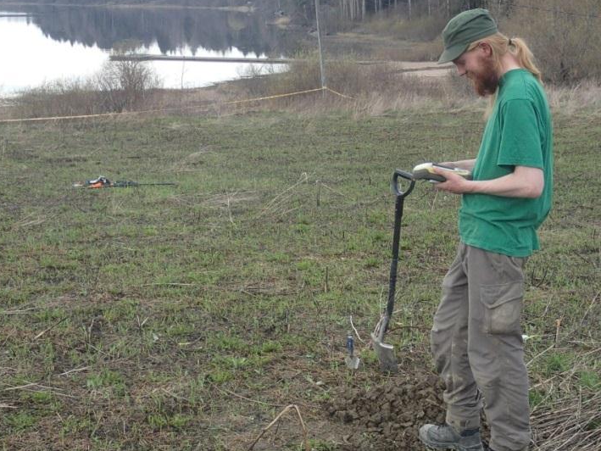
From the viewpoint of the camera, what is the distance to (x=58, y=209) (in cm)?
867

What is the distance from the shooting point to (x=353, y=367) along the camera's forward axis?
14.1 ft

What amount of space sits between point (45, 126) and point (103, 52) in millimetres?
31959

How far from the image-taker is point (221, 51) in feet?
169

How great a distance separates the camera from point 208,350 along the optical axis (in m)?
4.63

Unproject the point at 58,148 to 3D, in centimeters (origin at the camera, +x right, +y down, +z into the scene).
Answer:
(-418, -132, 1335)

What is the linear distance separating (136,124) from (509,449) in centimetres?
1422

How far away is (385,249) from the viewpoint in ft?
22.3

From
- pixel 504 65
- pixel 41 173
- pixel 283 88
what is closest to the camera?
pixel 504 65

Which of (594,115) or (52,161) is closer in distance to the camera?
(52,161)

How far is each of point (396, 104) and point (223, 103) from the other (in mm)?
5819

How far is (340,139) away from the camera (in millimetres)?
13417

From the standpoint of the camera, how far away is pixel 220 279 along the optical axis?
606 cm

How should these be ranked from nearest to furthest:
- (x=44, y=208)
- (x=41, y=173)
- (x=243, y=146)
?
(x=44, y=208), (x=41, y=173), (x=243, y=146)

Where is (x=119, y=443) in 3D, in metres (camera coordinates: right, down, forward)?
(-0.82, 0.99, 3.55)

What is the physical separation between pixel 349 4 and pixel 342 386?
71.9 meters

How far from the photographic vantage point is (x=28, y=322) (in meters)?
5.12

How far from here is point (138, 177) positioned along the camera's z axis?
34.7 feet

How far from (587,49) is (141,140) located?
45.2 feet

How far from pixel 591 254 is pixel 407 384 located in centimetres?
317

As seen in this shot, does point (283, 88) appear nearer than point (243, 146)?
No

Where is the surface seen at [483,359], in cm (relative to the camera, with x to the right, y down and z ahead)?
(71, 52, 306)

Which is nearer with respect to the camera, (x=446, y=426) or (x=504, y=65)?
(x=504, y=65)
